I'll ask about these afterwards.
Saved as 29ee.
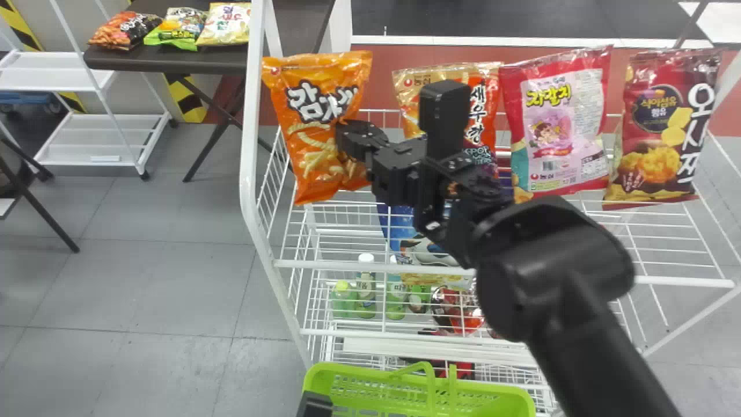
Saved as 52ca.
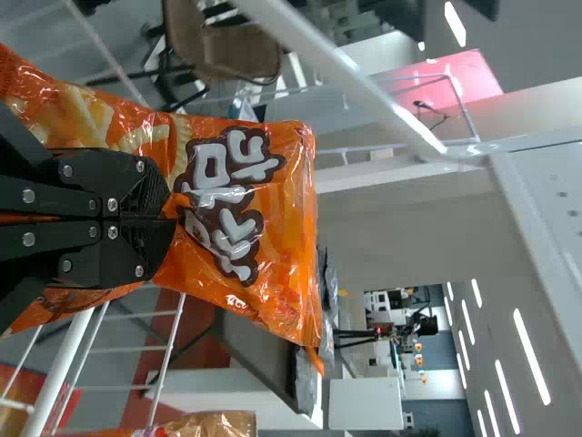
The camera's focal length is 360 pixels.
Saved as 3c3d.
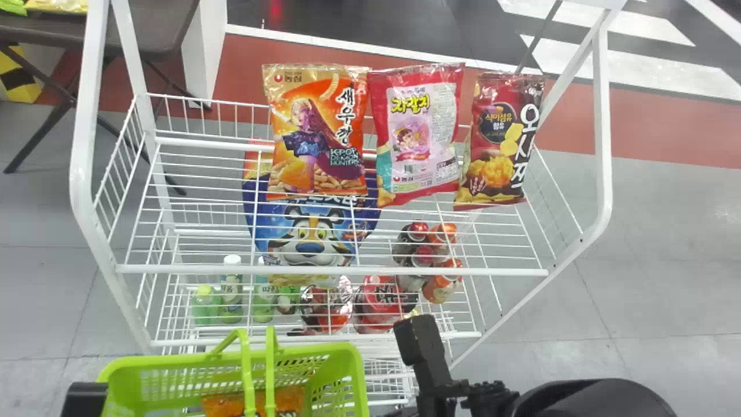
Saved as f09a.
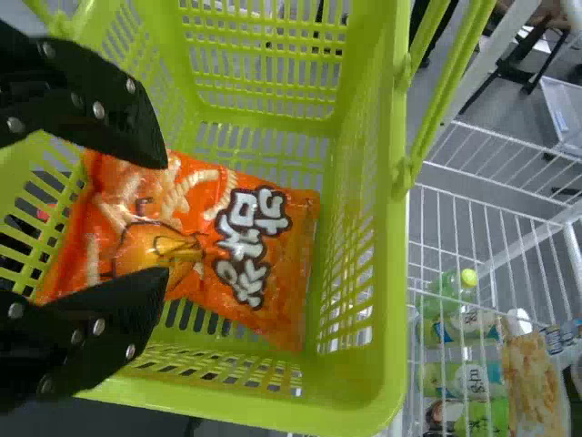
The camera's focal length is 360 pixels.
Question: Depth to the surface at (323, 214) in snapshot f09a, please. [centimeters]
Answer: 38.7 cm.

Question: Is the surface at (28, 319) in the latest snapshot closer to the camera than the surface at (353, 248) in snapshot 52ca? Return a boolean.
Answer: True

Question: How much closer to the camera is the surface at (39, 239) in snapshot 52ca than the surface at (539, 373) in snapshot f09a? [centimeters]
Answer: 23.9 cm.

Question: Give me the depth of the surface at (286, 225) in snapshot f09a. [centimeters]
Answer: 33.4 cm.

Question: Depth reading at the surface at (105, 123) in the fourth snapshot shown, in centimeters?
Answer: 12.8 cm.

